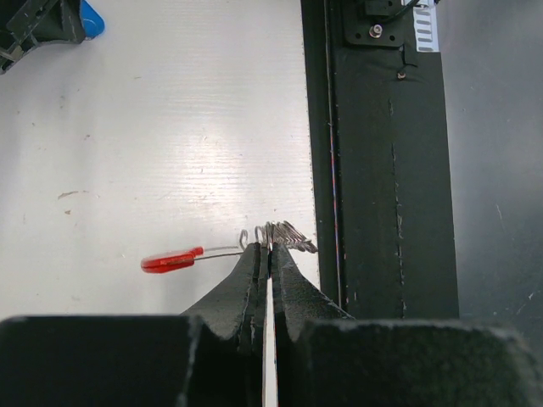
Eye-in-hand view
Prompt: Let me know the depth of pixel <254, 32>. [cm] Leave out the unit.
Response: 38.0

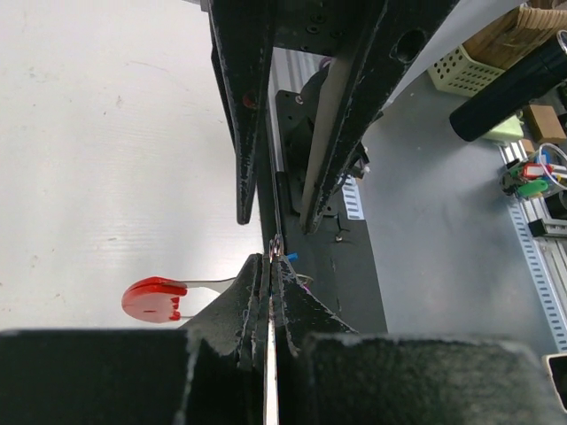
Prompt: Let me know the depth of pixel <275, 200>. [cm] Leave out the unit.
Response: 49.9

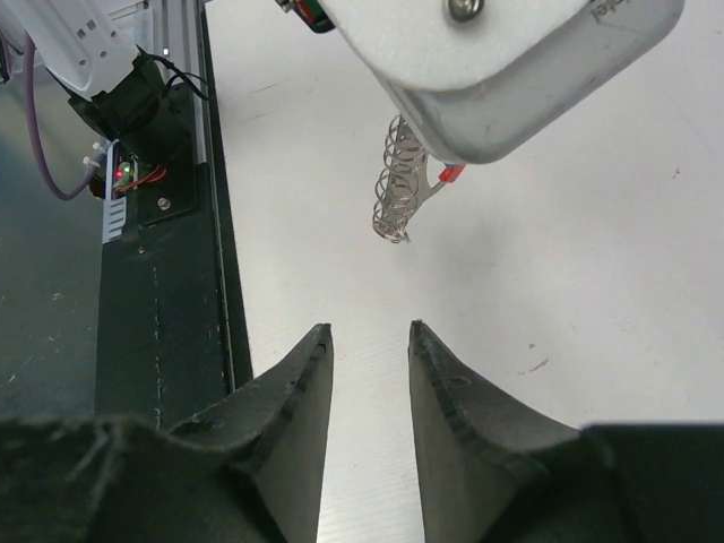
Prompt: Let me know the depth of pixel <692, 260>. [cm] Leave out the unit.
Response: 38.5

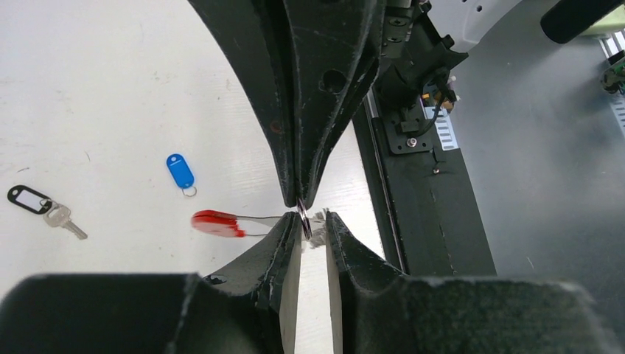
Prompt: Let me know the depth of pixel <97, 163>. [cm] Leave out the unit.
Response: 38.9

